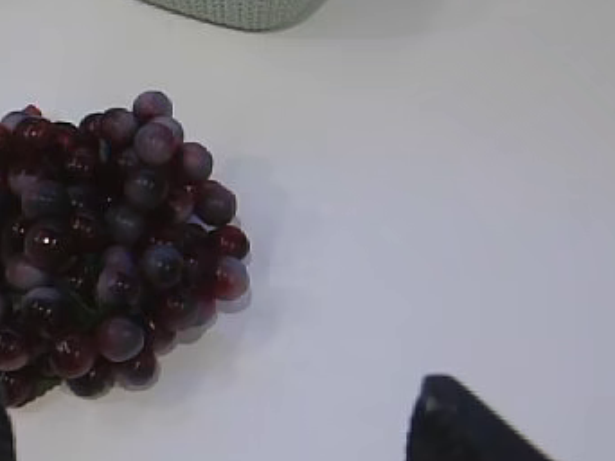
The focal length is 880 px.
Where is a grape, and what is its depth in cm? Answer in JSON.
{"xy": [76, 253], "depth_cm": 34.3}
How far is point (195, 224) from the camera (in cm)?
37.7
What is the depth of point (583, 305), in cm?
39.1
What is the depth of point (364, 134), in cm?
45.2
